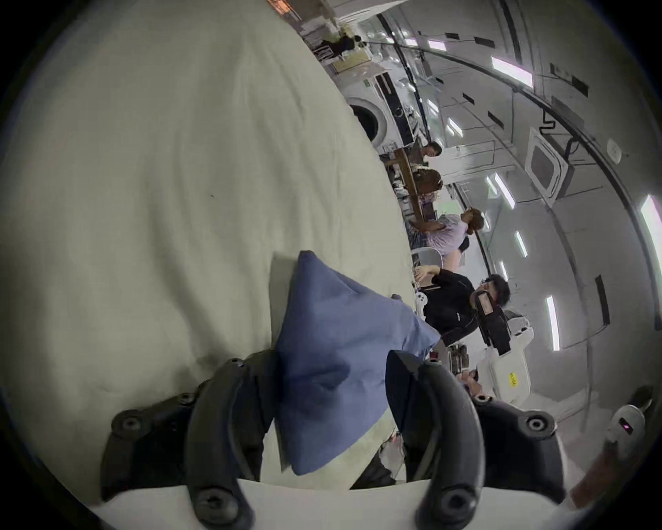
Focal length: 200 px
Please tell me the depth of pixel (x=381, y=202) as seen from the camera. It's 556 millimetres away.
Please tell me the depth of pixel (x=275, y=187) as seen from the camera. It's 127 millimetres away.
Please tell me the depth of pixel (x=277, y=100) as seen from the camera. It's 143 millimetres away.
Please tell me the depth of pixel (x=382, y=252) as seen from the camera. It's 387 millimetres away.
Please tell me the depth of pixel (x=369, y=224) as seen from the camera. It's 348 millimetres away.
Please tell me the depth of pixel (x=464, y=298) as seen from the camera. It's 1156 millimetres away.
